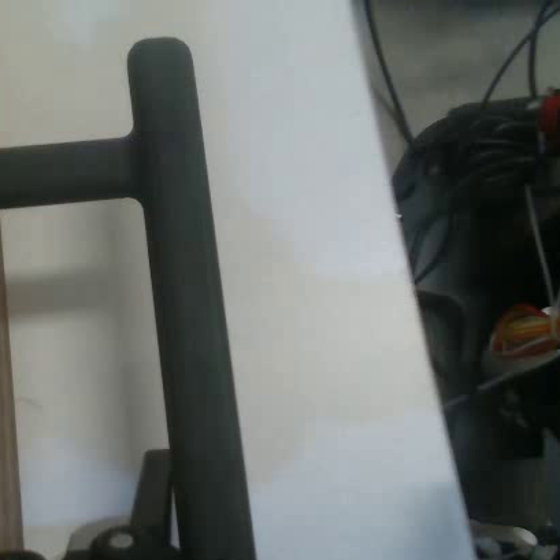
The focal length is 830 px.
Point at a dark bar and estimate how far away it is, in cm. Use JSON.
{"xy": [22, 177], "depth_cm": 16.7}
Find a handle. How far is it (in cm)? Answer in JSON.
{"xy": [189, 301], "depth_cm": 16.0}
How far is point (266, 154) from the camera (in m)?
0.262
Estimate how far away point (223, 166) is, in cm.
26.0
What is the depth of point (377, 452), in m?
0.243
